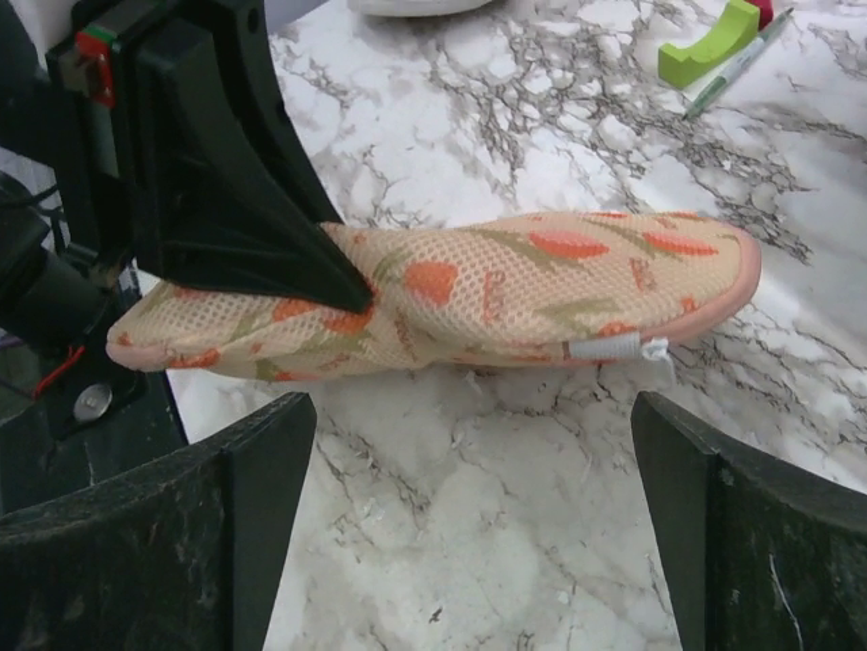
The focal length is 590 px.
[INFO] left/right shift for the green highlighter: Right 20.0 centimeters.
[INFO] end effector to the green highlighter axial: 34.8 centimeters.
